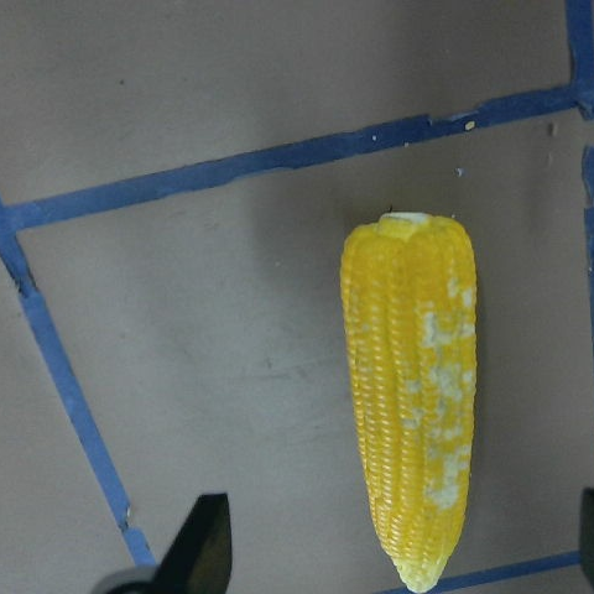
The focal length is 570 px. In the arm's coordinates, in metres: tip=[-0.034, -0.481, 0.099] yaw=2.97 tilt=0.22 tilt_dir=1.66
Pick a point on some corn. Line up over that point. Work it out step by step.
Corn: at (408, 275)
Where the gripper would land: (380, 401)
Gap right in the image ≈ 0.011 m
Gap up in the image ≈ 0.051 m
Image right, in the arm's axes = (cos(yaw), sin(yaw)) = (cos(2.97), sin(2.97)) = (-0.985, 0.171)
Image up, in the arm's axes = (-sin(yaw), cos(yaw)) = (-0.171, -0.985)
Move = gap right * image right + gap up * image up = 0.011 * (-0.985, 0.171) + 0.051 * (-0.171, -0.985) = (-0.020, -0.048) m
Target = tip + move = (-0.034, -0.481) + (-0.020, -0.048) = (-0.054, -0.529) m
Distance to move = sqrt((-0.020)^2 + (-0.048)^2) = 0.052 m
Already lined up (within 0.02 m)? 0.052 >= 0.02, so no
